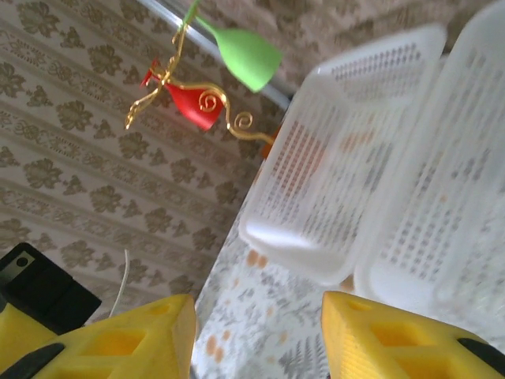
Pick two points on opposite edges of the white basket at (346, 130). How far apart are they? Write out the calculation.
Real size: about 34.9 cm
Edges: (285, 266), (385, 38)
Apparent size = sqrt((385 - 285)^2 + (266 - 38)^2) = 249 px
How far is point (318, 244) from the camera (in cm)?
51.5
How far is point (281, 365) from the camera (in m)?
0.476
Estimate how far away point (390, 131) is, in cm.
49.0
